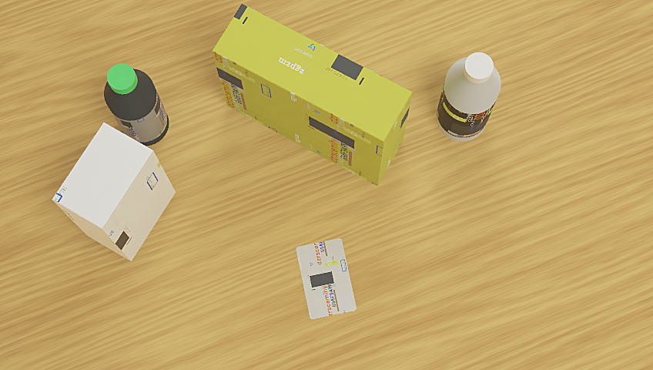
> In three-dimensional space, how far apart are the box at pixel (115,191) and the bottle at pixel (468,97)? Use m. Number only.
0.39
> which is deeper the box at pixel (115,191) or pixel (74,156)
pixel (74,156)
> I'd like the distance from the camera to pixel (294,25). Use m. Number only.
1.31
